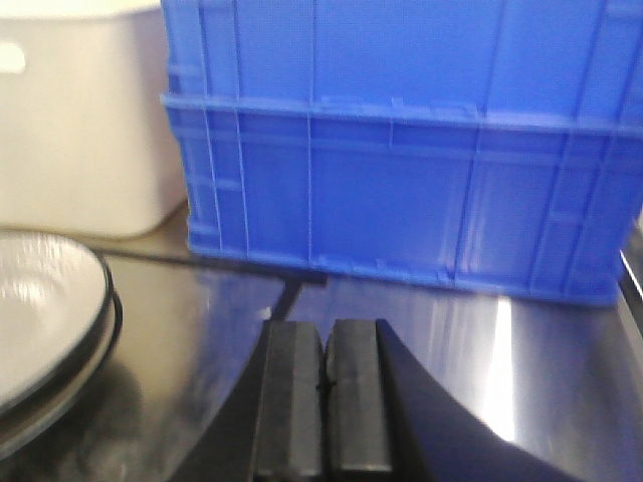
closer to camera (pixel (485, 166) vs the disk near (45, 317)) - the disk near (45, 317)
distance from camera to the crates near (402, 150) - 0.42 m
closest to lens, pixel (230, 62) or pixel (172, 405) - pixel (172, 405)
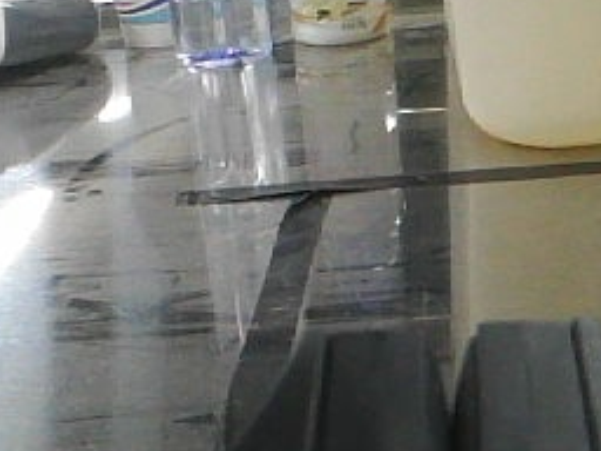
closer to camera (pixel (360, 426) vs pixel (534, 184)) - pixel (360, 426)
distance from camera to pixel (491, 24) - 0.48 m
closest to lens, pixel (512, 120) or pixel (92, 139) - pixel (512, 120)
